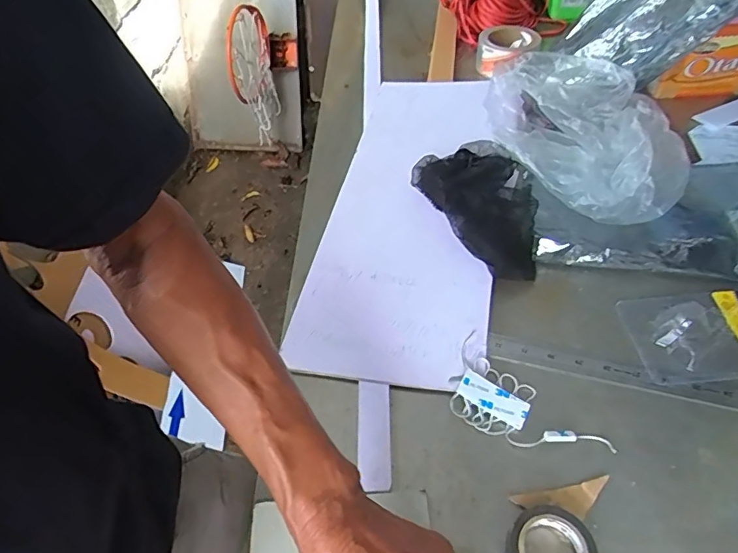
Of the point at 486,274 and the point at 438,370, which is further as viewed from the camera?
the point at 486,274

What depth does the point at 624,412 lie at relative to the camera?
45.4 centimetres

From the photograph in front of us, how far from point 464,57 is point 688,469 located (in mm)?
787

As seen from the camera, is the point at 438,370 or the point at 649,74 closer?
the point at 438,370

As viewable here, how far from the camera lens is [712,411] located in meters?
0.452

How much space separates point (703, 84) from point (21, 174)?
36.98 inches

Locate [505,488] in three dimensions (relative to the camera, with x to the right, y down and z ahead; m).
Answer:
(0.110, 0.172, 0.414)

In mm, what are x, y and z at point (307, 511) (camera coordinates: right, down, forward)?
(-38, 146, 318)

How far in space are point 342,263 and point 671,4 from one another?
54.9cm

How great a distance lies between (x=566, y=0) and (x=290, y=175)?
1221 millimetres

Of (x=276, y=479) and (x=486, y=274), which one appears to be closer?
(x=276, y=479)

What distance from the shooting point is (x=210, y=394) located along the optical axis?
0.345 metres

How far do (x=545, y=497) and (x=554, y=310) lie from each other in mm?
201

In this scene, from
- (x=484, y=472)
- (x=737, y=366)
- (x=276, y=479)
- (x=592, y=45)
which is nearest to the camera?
(x=276, y=479)

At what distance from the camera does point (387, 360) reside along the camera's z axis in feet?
1.629

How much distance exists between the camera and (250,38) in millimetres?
1704

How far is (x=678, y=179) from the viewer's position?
0.623 m

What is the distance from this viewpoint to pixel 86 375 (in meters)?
0.315

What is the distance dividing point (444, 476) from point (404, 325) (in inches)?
6.07

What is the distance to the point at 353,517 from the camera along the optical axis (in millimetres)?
317

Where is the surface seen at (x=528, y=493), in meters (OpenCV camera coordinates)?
(0.127, 0.173, 0.408)

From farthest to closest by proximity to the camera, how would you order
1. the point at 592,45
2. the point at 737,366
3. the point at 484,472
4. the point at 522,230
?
1. the point at 592,45
2. the point at 522,230
3. the point at 737,366
4. the point at 484,472

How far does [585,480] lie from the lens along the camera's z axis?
41.6 cm
